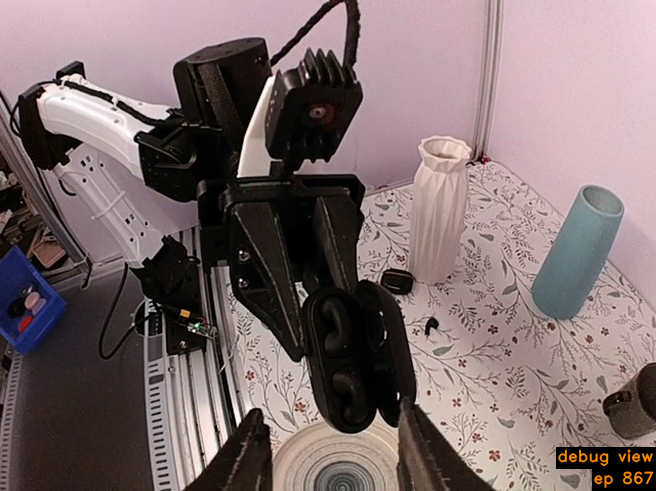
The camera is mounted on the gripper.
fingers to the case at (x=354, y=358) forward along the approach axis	4.5 centimetres.
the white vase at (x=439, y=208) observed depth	45.8 centimetres.
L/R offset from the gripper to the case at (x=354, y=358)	0.9 centimetres right.
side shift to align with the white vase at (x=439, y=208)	14.9 centimetres right.
